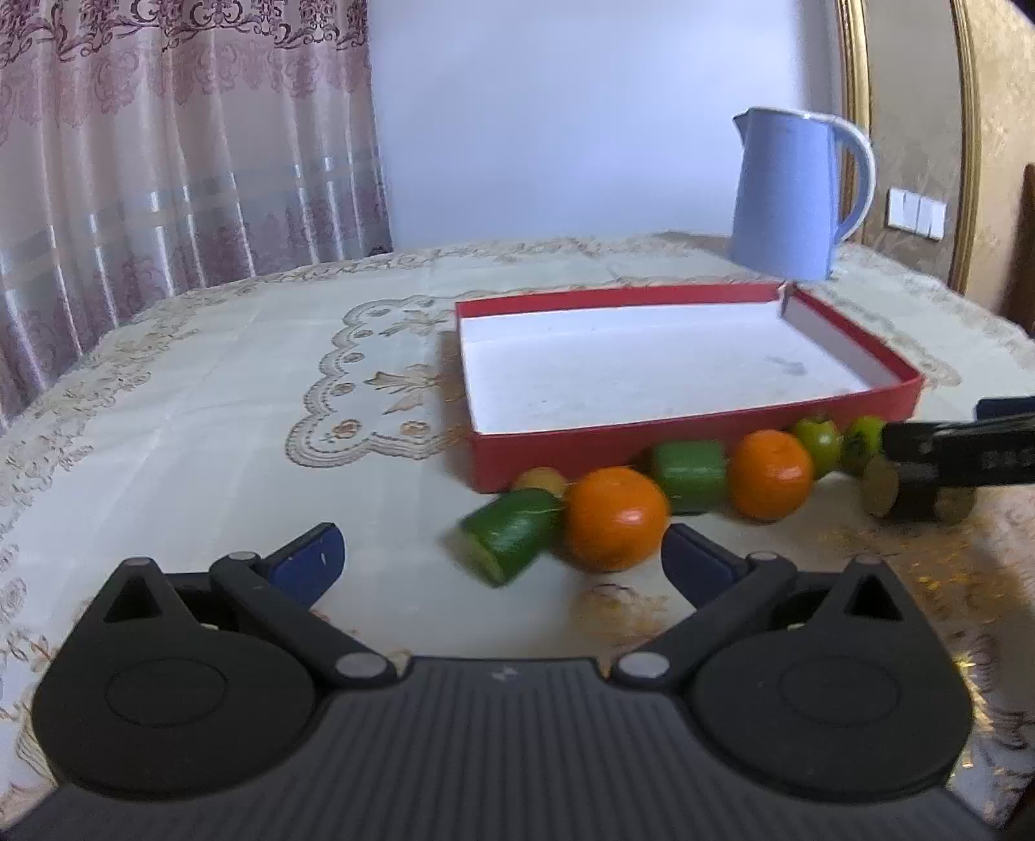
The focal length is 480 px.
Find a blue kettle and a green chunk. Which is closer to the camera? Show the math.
Blue kettle: pixel (788, 229), depth ~ 50.7 cm
Green chunk: pixel (504, 535), depth ~ 17.2 cm
Depths: 17.2 < 50.7
Answer: green chunk
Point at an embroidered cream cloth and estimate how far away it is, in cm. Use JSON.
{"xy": [250, 413], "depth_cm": 30.8}
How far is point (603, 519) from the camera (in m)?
0.176
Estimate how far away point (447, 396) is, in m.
0.314
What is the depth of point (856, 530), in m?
0.183
